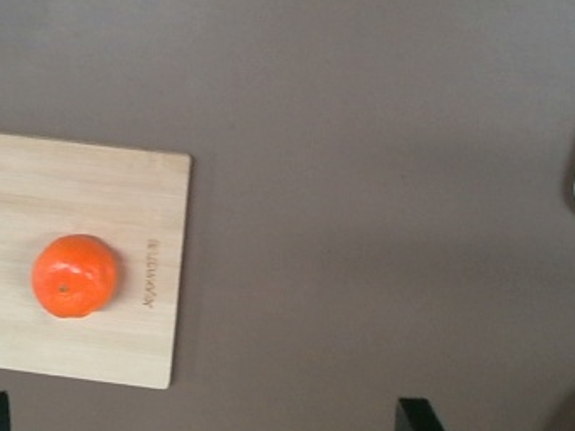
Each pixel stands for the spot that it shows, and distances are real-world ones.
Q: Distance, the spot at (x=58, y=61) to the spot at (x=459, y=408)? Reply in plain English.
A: ~52.1 centimeters
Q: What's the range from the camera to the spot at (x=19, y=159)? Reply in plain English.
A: About 59.9 centimeters from the camera.
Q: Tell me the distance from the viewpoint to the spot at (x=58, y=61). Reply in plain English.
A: 58.7 centimeters, roughly.
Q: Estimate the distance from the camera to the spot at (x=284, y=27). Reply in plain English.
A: 58.6 centimeters.
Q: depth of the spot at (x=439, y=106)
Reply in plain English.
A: Looks like 60.7 centimeters.
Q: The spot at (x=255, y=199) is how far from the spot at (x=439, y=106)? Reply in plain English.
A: Best guess: 19.1 centimeters.
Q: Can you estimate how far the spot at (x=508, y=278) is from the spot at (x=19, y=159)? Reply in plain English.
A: Somewhere around 48.2 centimeters.
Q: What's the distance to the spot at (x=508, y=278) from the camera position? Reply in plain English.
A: Close to 64.8 centimeters.
